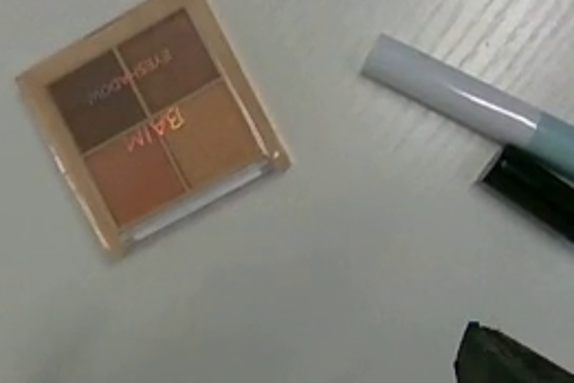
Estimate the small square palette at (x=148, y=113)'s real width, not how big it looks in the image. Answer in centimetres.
I'd estimate 6.8 cm.

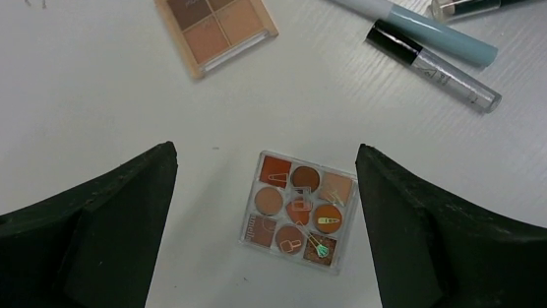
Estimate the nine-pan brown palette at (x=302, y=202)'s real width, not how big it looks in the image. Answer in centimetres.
I'd estimate 7.1 cm.

